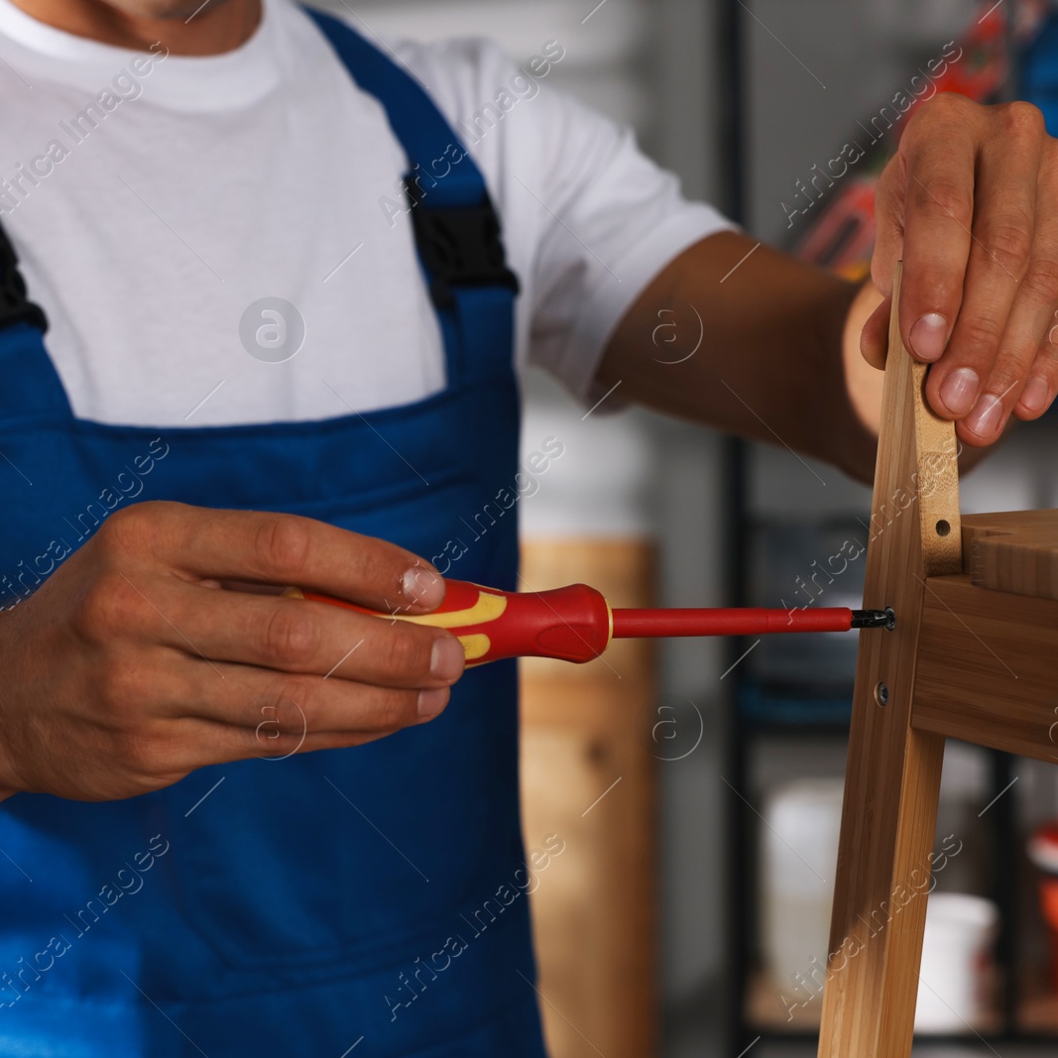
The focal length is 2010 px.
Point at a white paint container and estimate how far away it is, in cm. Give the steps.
Pixel: (800, 883)
Edge pixels: (793, 1001), (804, 779)
Span in pixels = √((804 − 793)² + (1001 − 779)²) = 222 px
True span ≈ 17.8 cm
Distance from the camera = focal length × true span / span in pixels = 2010 × 17.8 / 222 = 161.2 cm
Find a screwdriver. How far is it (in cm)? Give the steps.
Pixel: (594, 622)
Edge pixels: (285, 594), (893, 622)
Span in pixels = √((893 − 285)² + (622 − 594)²) = 609 px
True span ≈ 19.1 cm
Distance from the camera = focal length × true span / span in pixels = 2010 × 19.1 / 609 = 63.0 cm
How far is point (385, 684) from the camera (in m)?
0.619
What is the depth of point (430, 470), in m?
0.888
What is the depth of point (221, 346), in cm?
85.5
